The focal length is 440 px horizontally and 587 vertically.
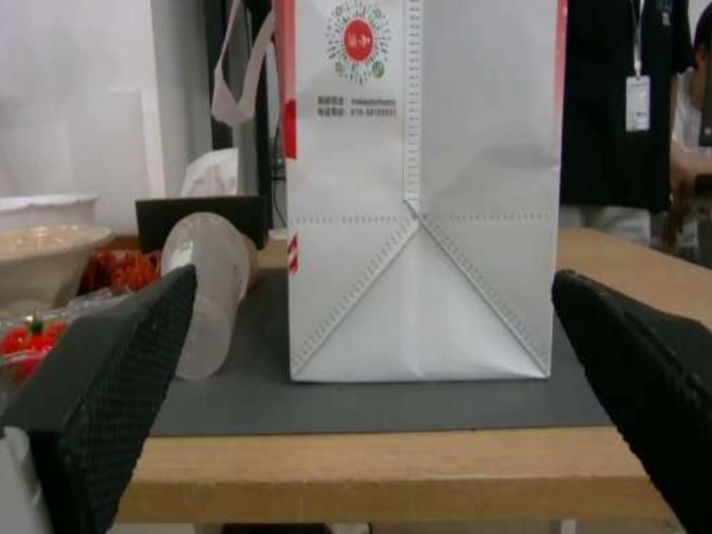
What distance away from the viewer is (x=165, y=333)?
9.8 centimetres

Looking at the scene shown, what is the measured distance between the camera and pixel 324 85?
11.34 inches

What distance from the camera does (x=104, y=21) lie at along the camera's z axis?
774 mm

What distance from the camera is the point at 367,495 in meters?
0.23

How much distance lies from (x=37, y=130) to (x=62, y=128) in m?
0.05

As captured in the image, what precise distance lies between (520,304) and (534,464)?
3.86 inches

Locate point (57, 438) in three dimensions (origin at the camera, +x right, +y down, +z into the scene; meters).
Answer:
(-0.047, 0.020, 0.065)

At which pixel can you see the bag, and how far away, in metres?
[424,160], 0.301 metres

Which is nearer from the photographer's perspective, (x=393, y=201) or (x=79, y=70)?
(x=393, y=201)

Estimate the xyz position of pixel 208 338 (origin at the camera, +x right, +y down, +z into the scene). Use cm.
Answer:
(-11.3, 4.1, 32.6)

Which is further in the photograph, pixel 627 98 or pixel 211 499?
pixel 627 98

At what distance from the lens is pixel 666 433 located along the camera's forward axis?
3.32 inches

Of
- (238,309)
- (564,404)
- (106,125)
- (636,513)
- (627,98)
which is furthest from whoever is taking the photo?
(627,98)

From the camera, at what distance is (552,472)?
9.03 inches

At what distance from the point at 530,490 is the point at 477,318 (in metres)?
0.10

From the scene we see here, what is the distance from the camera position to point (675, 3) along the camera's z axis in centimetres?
119.6

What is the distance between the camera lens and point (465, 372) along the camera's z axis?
1.041 feet

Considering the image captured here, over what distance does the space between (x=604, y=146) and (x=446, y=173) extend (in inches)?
44.64
